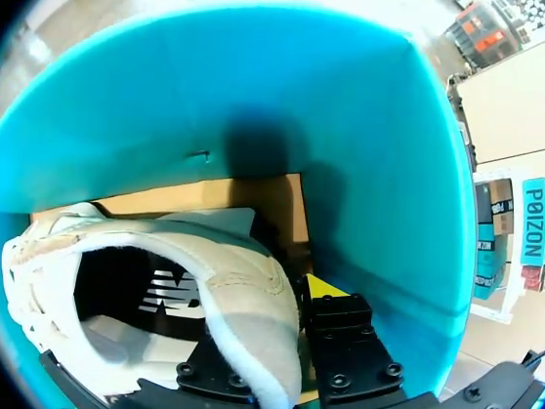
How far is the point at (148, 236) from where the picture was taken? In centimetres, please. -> 8.0 centimetres
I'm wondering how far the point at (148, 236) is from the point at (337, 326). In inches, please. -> 3.5 inches
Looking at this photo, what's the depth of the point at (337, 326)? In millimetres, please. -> 72 millimetres
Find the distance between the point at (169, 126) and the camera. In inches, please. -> 2.8 inches
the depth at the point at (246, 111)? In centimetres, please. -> 7.3 centimetres
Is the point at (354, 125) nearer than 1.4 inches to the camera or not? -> no
